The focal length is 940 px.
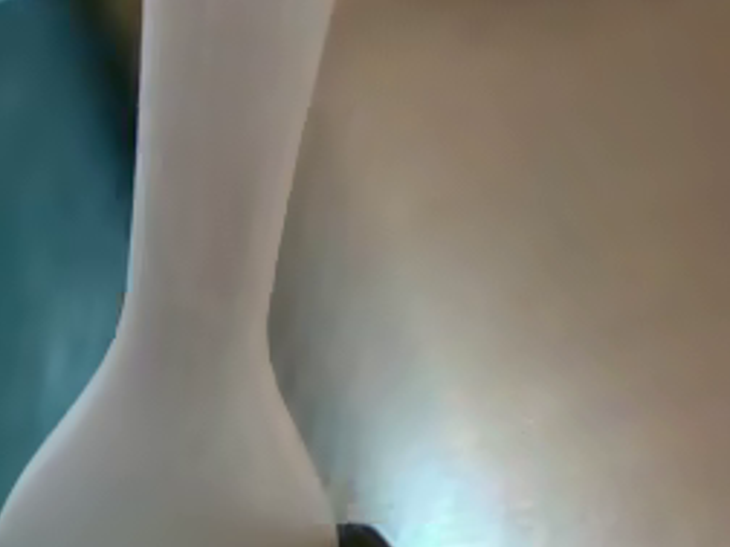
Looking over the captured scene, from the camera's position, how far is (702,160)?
0.751ft

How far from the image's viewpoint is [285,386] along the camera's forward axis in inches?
9.03

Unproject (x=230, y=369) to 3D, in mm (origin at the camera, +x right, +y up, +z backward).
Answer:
(-12, -8, -83)

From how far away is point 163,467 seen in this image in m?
0.084

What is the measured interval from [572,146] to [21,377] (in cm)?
13.9

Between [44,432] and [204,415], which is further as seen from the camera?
[44,432]

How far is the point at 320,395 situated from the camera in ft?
0.757

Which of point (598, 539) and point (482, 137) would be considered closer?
point (482, 137)

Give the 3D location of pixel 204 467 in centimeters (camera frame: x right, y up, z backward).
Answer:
(-1.5, -1.8, -8.5)

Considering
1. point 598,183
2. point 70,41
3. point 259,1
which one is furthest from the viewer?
point 598,183

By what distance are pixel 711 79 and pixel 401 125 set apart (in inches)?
2.64

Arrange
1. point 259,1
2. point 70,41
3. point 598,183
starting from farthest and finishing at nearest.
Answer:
point 598,183 > point 70,41 > point 259,1

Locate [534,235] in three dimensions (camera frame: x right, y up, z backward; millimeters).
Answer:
(37, 9, -228)

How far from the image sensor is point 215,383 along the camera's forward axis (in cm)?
8.3

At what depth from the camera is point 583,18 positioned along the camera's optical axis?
22.0 centimetres

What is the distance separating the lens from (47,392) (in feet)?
0.722

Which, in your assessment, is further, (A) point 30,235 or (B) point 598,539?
(B) point 598,539

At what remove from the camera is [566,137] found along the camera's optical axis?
22.5 centimetres

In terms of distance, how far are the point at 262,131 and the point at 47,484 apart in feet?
0.127

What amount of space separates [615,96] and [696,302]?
5.1cm

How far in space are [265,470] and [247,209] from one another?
0.026 m

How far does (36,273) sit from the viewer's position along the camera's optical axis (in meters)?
0.214
